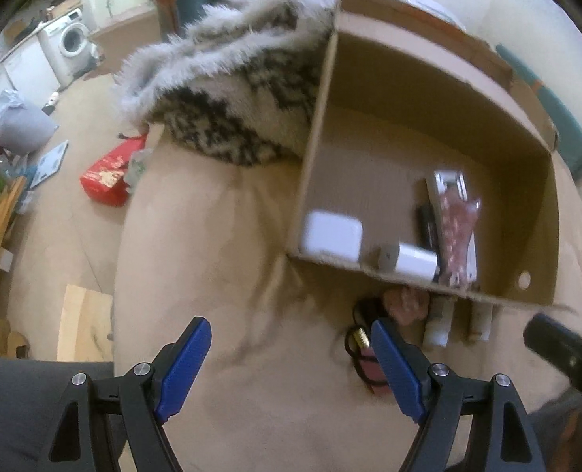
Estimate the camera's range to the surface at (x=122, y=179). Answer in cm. ~66.7 cm
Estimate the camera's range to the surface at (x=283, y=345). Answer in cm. ~18.0 cm
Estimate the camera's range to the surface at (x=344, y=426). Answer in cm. ~15.3 cm
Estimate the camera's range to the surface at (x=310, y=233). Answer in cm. ~20.7 cm
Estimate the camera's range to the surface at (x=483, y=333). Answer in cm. ~18.1 cm
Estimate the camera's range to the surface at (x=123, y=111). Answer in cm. ~22.4 cm
